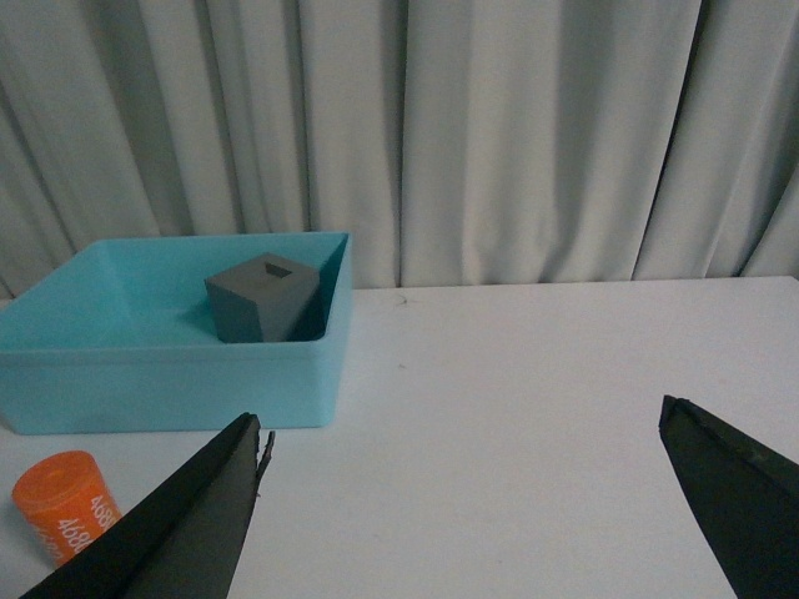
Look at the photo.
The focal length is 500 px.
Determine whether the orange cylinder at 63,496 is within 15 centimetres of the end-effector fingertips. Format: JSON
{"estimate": false}

